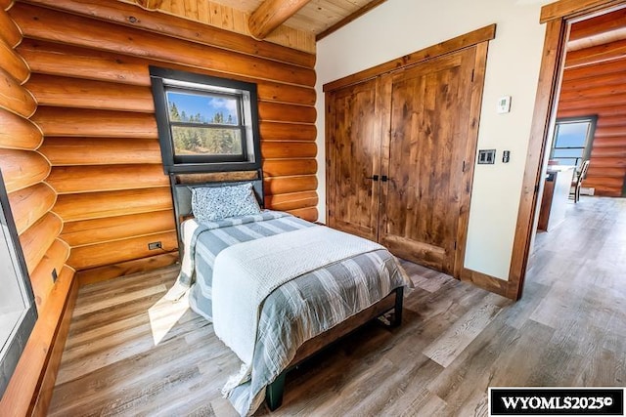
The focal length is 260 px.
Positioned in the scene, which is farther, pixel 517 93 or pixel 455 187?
pixel 455 187

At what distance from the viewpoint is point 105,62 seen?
224 centimetres

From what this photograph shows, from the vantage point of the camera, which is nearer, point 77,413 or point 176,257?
point 77,413

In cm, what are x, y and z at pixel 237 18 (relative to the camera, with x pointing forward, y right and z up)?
(285, -84, 212)

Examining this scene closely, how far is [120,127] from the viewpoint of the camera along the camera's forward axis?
238 cm

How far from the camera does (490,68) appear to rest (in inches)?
80.7

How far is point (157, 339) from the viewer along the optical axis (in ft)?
5.66

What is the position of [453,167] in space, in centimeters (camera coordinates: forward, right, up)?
(238, 130, 38)

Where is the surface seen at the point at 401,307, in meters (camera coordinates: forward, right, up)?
(1.80, 0.62, -0.69)

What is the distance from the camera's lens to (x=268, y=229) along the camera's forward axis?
2.14 meters

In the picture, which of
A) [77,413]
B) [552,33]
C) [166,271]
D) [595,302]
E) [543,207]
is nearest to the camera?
[77,413]

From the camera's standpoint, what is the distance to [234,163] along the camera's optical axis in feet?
10.0

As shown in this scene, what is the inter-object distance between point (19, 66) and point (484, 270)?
398 cm

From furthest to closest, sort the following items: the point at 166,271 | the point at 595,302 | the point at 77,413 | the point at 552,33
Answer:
the point at 166,271 > the point at 595,302 > the point at 552,33 > the point at 77,413

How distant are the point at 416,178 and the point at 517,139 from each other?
0.90 m

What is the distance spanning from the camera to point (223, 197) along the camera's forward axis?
2.64 metres

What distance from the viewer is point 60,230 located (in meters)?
2.24

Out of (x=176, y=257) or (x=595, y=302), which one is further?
(x=176, y=257)

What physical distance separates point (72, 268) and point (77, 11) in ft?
7.23

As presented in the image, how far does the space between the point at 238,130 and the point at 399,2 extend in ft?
7.13

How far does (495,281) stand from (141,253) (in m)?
3.43

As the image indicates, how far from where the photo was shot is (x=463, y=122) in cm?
226

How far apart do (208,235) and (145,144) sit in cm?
129
